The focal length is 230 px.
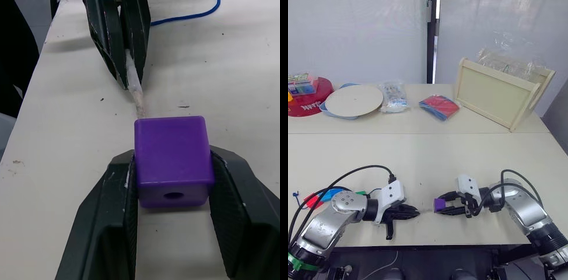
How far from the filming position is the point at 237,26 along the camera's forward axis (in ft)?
0.526

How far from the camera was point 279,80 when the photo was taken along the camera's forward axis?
128 mm

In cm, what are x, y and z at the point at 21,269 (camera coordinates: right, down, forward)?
(-4.5, 4.9, 8.8)

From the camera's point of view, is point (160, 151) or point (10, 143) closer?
point (160, 151)

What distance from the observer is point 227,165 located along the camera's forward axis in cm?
7.3

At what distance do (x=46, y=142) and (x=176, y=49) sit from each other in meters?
0.103

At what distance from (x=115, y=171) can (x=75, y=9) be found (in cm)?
18.3

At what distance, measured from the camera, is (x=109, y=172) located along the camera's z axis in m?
0.077

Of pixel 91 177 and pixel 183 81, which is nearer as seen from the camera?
pixel 91 177

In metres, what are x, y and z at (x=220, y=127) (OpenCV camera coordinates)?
(0.041, -0.006, 0.114)

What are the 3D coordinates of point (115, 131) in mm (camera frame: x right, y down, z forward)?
(-13, -4, 121)

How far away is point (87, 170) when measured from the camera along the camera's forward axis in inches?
4.31

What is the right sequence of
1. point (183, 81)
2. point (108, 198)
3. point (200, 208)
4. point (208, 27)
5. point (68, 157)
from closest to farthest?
point (108, 198), point (200, 208), point (68, 157), point (183, 81), point (208, 27)

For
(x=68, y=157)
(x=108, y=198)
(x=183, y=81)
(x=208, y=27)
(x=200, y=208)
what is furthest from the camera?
(x=208, y=27)

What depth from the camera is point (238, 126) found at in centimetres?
11.3

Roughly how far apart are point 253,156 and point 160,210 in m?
0.049

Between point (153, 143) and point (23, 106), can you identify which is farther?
point (23, 106)

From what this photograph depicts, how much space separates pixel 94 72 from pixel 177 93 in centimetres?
5.7

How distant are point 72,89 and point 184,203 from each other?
9.8cm

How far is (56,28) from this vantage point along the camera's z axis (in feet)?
0.613

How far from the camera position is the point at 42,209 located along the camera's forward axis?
10.1cm

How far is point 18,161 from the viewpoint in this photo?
0.385 ft

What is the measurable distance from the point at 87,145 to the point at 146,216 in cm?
4.8
